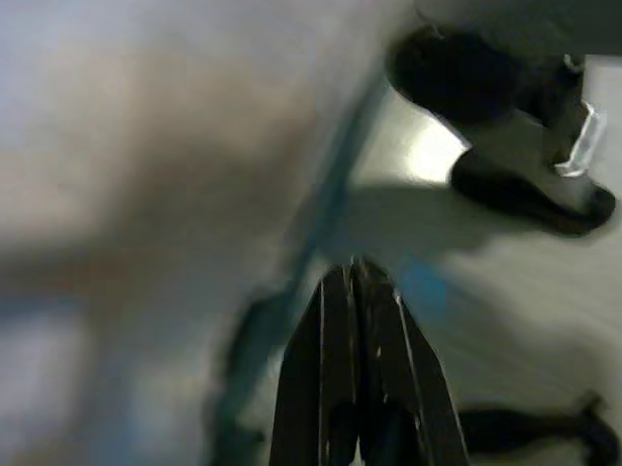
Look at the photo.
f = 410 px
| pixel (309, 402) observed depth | 7 cm. |
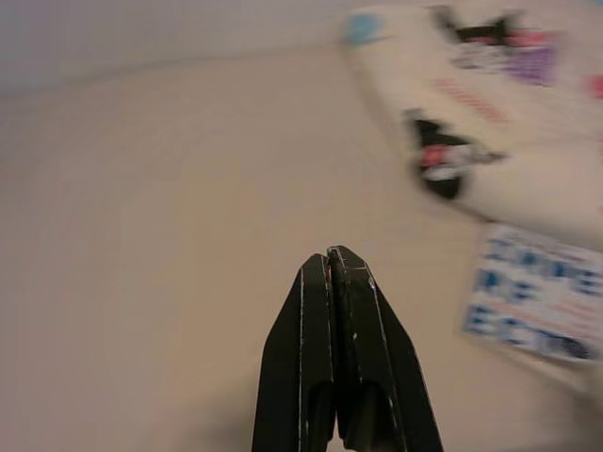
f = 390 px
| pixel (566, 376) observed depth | 39 cm. |
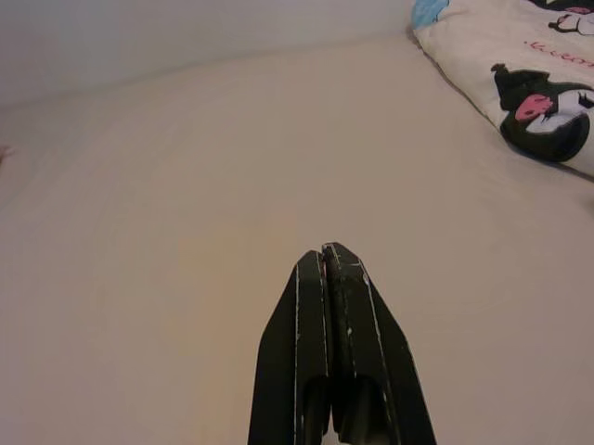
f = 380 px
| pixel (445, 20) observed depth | 69 cm. |
